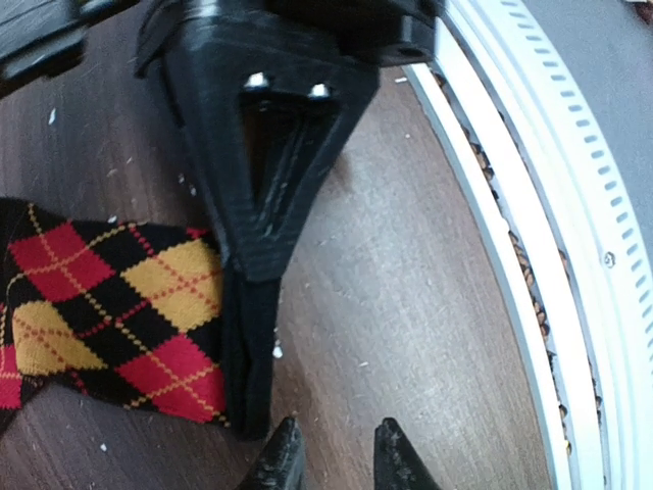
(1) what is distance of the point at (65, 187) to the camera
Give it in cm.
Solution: 12.6
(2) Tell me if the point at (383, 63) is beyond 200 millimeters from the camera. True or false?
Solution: false
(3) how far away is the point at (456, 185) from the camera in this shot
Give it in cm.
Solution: 15.5
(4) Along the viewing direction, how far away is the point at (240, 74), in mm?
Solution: 72
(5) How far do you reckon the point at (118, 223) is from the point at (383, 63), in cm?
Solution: 12.3
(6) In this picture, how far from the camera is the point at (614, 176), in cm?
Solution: 17.2
